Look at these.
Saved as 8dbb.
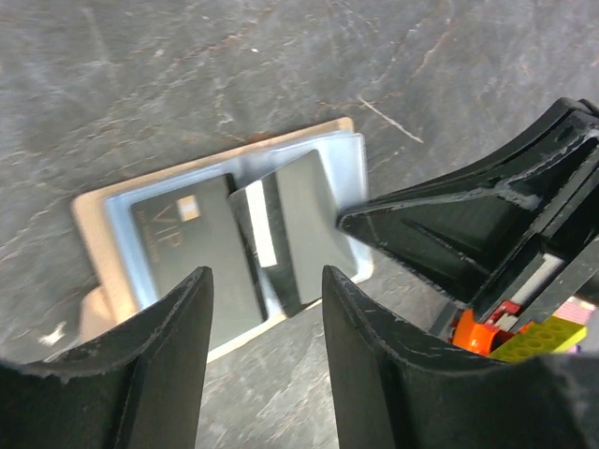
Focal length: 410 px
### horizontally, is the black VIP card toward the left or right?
left

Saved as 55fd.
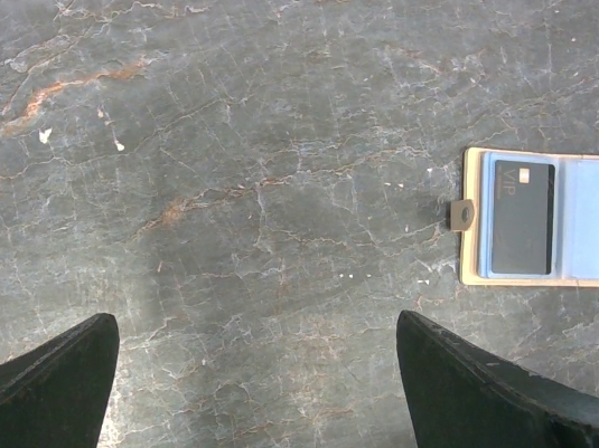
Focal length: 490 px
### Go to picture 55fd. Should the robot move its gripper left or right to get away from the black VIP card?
left

